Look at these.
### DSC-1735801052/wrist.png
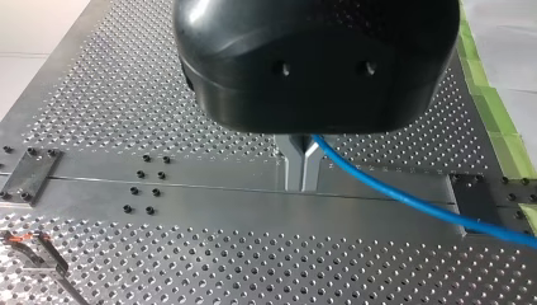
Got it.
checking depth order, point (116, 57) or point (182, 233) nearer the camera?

Point (182, 233) is the nearer one.

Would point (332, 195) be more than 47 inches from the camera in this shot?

no

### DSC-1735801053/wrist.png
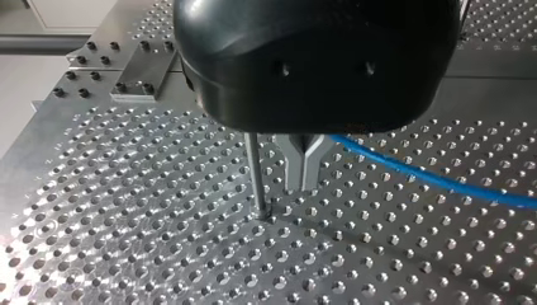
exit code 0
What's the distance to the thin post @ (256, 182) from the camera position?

I'd estimate 10.9 inches.

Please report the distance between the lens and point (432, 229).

The depth is 11.4 inches.

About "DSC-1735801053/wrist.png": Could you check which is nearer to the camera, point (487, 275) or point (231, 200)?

point (487, 275)

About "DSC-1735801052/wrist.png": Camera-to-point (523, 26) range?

Somewhere near 33.8 inches.

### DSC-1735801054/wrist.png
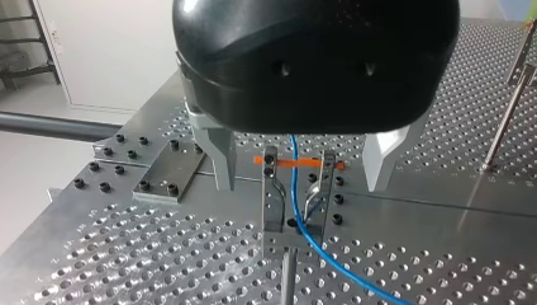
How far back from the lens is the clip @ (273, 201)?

It's 7.4 inches away.

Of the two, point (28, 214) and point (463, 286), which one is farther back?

Point (28, 214) is further away.

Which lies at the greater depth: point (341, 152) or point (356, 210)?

Point (341, 152) is deeper.

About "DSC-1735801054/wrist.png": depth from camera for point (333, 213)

It's about 15.1 inches away.

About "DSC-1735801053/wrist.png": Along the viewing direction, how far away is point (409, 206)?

Somewhere near 11.9 inches.

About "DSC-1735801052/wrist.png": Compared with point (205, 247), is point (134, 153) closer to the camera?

no

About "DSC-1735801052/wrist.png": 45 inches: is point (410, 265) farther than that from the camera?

no

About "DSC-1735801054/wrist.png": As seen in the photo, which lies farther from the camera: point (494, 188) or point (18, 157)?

Looks like point (18, 157).

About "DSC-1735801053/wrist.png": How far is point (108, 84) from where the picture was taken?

Close to 16.9 inches.

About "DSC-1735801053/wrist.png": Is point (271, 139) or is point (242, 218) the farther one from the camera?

That would be point (271, 139).

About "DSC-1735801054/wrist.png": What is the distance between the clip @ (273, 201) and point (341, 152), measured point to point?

That's roughly 11.6 inches.

